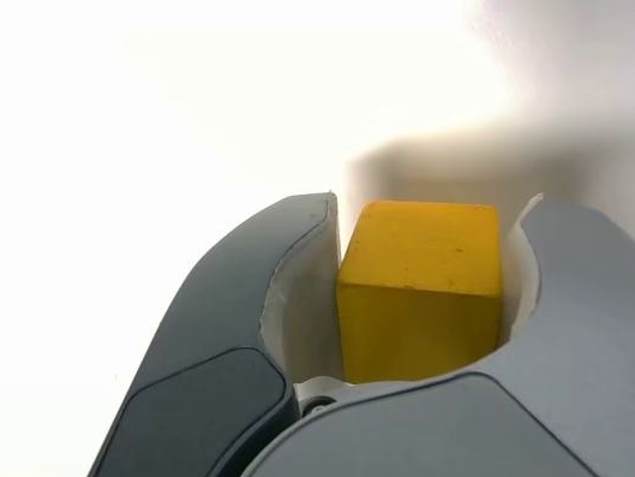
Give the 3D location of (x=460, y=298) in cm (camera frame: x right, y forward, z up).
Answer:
(3.2, 10.3, -1.3)

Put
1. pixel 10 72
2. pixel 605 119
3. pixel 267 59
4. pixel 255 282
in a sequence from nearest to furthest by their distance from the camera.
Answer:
pixel 255 282 → pixel 605 119 → pixel 267 59 → pixel 10 72

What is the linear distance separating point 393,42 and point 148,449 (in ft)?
0.441

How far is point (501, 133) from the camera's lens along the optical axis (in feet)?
0.507

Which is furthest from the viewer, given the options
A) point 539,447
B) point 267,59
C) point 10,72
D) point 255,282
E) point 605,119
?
point 10,72

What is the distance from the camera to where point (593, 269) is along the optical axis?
0.250ft

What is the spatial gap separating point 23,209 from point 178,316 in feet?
0.663

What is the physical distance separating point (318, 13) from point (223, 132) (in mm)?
59

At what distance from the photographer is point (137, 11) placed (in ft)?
0.558

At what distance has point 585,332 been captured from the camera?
0.065 meters

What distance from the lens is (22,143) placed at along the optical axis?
0.717ft

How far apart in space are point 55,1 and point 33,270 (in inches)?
5.90

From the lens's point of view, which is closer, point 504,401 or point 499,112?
point 504,401

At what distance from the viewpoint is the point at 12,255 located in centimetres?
26.3

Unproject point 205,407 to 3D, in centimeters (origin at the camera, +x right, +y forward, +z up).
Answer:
(-1.6, 6.8, -2.4)

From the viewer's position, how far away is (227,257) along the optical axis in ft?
0.317

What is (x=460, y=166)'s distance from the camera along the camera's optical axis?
6.46 inches

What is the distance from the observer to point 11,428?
376mm

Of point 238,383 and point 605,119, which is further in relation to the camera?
point 605,119

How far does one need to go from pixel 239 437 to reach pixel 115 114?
170mm

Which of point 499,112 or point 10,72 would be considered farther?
point 10,72

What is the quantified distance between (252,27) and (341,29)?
31 mm

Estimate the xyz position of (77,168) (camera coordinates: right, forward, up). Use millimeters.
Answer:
(-109, 217, 32)
